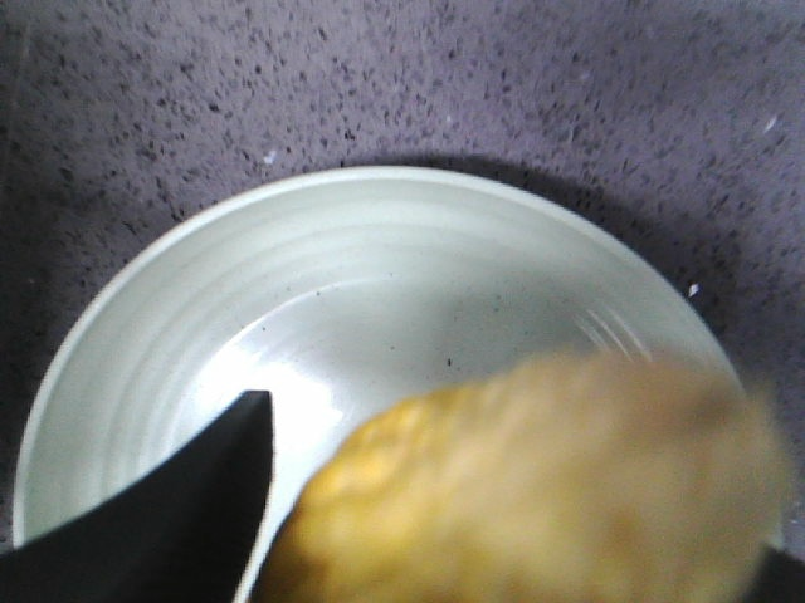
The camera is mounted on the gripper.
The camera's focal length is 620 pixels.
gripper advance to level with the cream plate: 6.4 cm.
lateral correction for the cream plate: Left.
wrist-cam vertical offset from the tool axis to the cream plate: 0.5 cm up.
